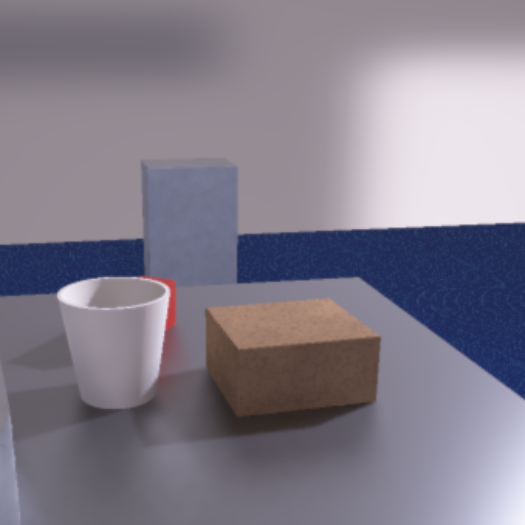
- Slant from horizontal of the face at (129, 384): 81 degrees
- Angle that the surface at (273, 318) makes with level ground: 0 degrees
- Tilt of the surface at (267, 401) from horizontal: 90 degrees
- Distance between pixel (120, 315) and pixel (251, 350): 0.094 meters
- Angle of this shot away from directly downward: 75 degrees
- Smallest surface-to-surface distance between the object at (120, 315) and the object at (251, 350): 0.040 meters
